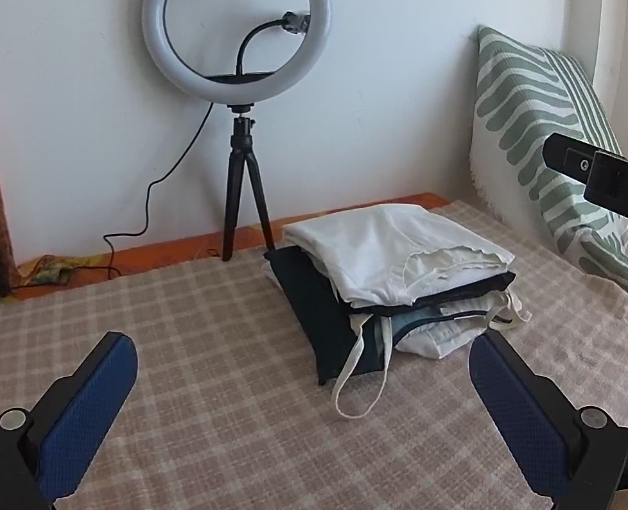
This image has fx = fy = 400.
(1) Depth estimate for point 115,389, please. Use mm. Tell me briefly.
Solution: Its depth is about 93 millimeters.
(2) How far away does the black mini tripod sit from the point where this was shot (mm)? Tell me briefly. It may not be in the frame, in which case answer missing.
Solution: Its depth is about 546 millimeters.
